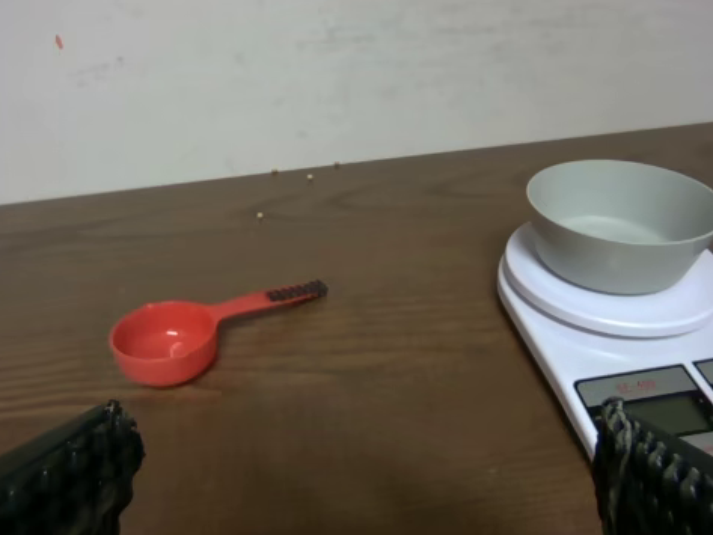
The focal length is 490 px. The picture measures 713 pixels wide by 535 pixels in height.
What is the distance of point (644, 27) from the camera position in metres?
0.564

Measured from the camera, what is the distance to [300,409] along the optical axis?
29.6 centimetres

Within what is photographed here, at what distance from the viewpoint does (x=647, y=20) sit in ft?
1.839

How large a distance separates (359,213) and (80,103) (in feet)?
1.072

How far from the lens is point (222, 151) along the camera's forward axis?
1.899 feet

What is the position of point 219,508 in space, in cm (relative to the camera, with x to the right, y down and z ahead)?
(-6.9, 12.2, 24.9)

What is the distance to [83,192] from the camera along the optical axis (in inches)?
22.97

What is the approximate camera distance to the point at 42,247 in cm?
48.8

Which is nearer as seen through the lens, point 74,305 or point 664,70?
point 74,305

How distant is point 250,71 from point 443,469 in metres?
0.455

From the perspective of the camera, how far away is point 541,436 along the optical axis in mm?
266

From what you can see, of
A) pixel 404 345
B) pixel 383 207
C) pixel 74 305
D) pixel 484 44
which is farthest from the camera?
pixel 484 44

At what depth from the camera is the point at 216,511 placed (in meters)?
0.247

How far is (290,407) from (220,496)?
2.47 inches

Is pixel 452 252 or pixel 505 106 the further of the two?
pixel 505 106

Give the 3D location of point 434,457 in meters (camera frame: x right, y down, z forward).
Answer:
(0.042, 0.102, 0.262)

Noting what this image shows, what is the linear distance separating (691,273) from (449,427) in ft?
0.606

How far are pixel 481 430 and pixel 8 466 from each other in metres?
0.245

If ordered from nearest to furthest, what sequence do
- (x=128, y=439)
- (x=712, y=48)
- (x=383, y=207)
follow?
(x=128, y=439) < (x=383, y=207) < (x=712, y=48)

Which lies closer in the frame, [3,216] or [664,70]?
[3,216]

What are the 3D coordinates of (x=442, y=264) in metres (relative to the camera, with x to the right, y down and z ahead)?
(0.072, -0.003, 0.410)

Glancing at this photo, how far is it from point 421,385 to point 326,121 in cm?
37.3

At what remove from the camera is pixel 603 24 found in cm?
55.6
